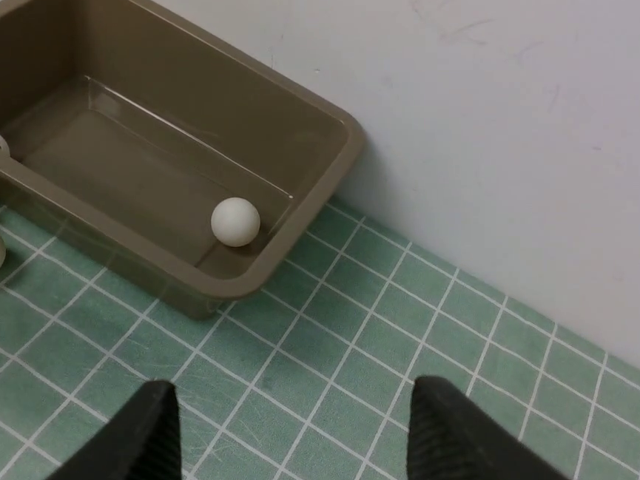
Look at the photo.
From the camera, how far is pixel (152, 149)? Answer in centimeters.
Roughly 60cm

Report the depth value at pixel (366, 478). Answer in centimeters.
Roughly 47cm

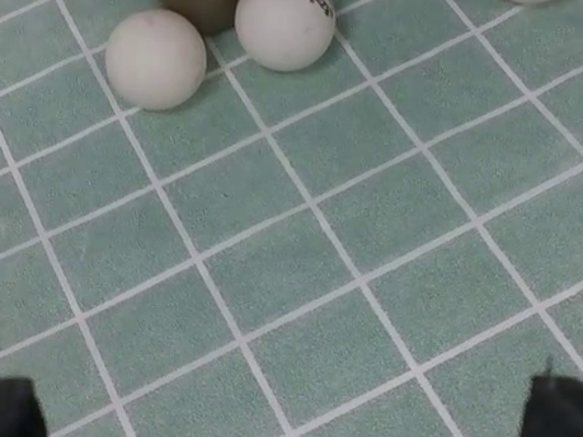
From the camera, how far is pixel (85, 363)? Answer in centimeters.
Roughly 40cm

Report the depth value at pixel (294, 413). Answer in centimeters.
Roughly 38cm

